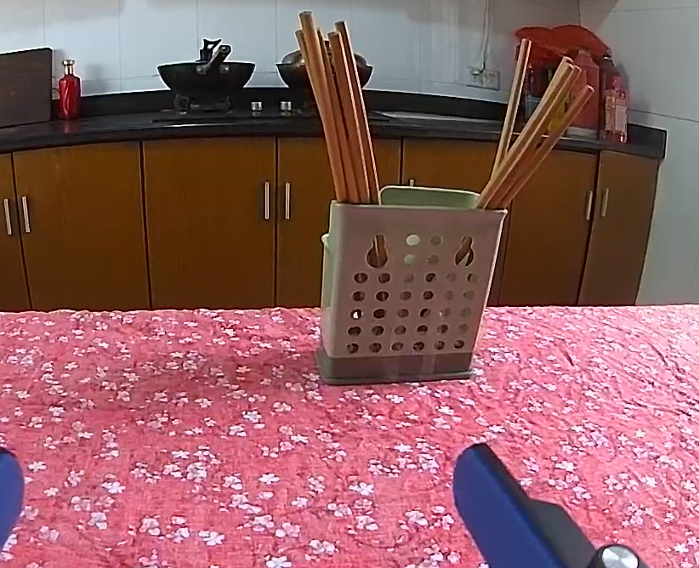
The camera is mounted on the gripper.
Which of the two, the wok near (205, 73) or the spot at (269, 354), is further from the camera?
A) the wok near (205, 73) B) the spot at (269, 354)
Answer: A
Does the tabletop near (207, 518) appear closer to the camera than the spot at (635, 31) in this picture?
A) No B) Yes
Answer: B
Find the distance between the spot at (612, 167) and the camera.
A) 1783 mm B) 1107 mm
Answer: A
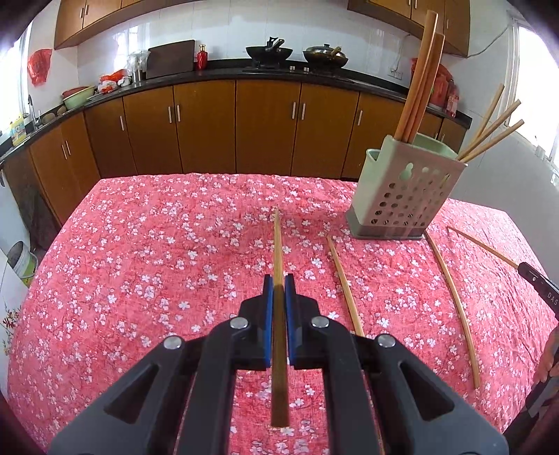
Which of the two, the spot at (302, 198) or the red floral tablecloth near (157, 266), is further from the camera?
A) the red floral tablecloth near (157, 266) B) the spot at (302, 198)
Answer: B
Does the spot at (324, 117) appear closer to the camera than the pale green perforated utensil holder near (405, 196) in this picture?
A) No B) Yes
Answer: A
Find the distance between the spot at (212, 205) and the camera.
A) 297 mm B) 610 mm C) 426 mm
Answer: A
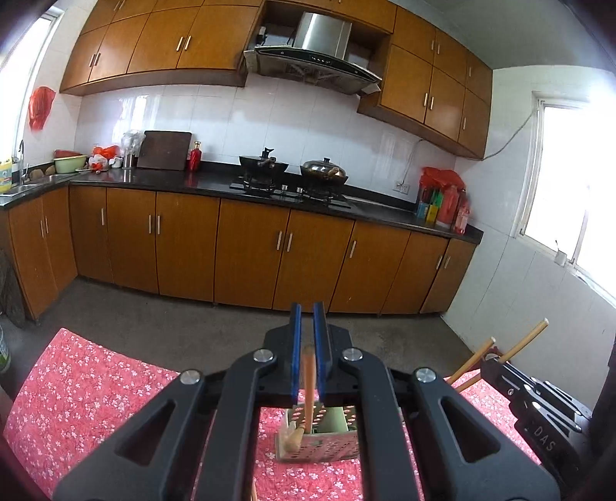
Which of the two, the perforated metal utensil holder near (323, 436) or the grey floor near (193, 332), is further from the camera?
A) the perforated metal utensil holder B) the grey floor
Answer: B
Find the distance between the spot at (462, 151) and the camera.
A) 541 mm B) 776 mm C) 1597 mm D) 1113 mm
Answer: C
